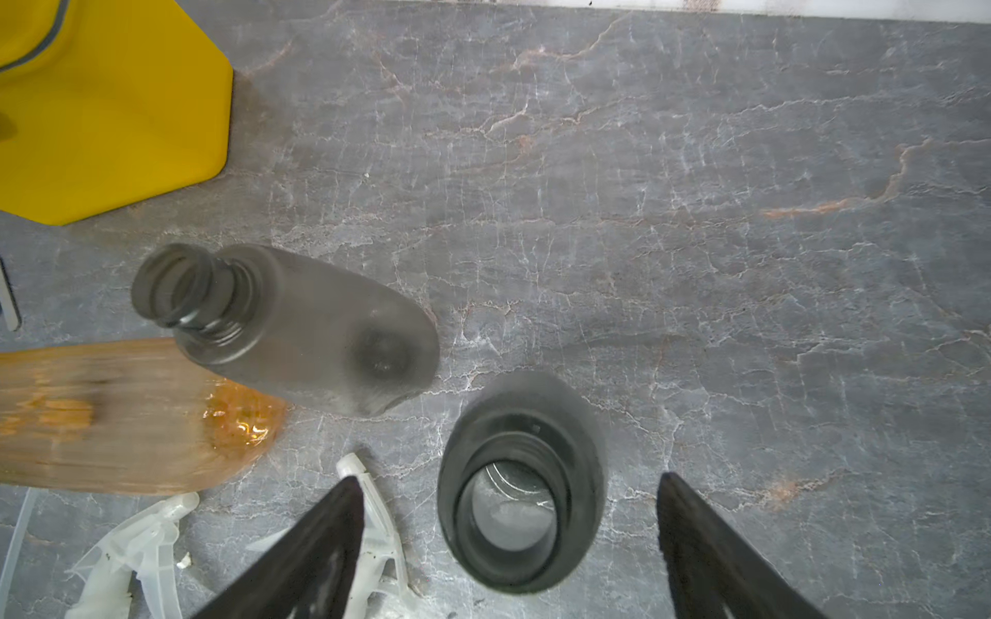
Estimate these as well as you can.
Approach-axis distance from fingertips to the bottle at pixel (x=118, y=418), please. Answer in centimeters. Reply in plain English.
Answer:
Along where the gripper points, the separation between its tips and the bottle at pixel (x=118, y=418) is 15 cm.
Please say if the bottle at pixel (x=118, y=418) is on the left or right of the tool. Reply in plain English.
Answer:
With the gripper as reference, the bottle at pixel (x=118, y=418) sits to the left.
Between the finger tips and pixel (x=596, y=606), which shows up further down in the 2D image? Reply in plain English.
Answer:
Pixel (x=596, y=606) is further down in the 2D image.
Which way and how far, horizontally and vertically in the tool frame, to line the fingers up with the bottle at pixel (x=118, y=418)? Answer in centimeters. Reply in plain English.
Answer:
The in-plane displacement from the gripper axis to the bottle at pixel (x=118, y=418) amounts to 31 cm left and 12 cm down.
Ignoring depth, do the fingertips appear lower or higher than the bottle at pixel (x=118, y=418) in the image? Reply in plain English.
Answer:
In the image, the fingertips appear lower than the bottle at pixel (x=118, y=418).
